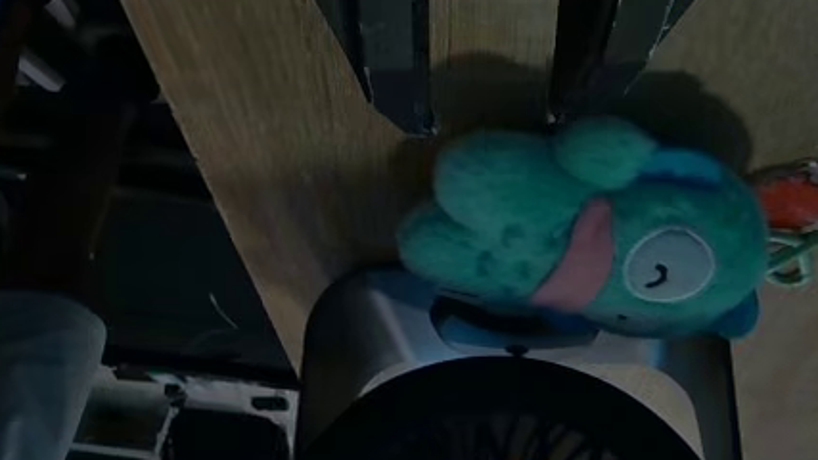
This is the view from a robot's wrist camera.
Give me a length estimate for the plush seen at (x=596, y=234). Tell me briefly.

The length of the plush seen at (x=596, y=234) is about 3.6 inches.

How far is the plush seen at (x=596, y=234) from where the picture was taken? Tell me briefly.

Seen from the camera, the plush seen at (x=596, y=234) lies at a depth of 7.8 inches.

